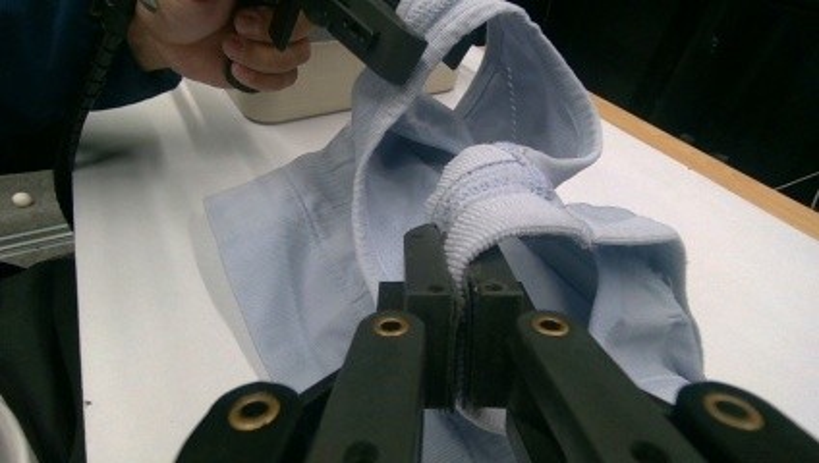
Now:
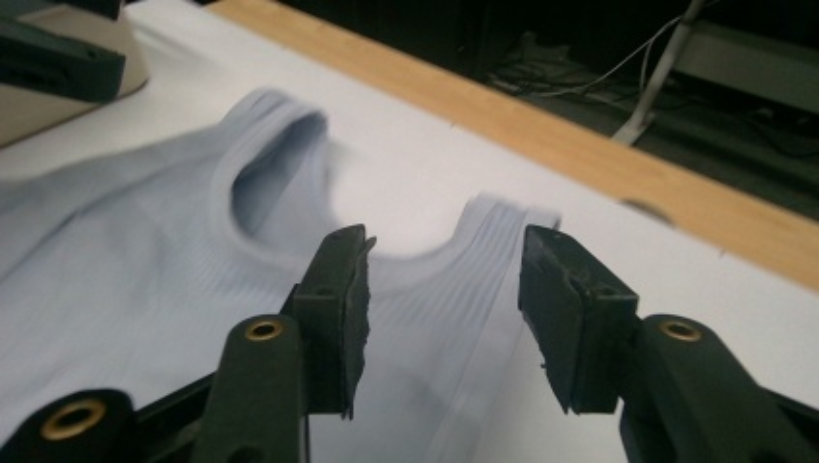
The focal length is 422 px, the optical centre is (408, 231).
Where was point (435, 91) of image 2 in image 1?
[662, 145]
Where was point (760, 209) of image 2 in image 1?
out of view
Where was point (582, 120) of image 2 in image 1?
hidden
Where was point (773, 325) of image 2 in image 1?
out of view
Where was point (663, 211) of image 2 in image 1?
out of view
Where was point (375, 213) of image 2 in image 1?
[638, 208]
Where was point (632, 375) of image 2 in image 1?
on the gripper
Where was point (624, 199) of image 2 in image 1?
out of view
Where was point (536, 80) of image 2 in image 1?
hidden
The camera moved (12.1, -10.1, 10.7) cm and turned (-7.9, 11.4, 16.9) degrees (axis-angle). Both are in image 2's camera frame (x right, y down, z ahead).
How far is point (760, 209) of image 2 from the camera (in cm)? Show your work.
Same point in image 1: out of view, so can't triangulate
Depth ≈ 31.0 cm
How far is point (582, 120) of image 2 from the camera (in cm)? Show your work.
Same point in image 1: hidden, so can't triangulate
Depth ≈ 154.5 cm
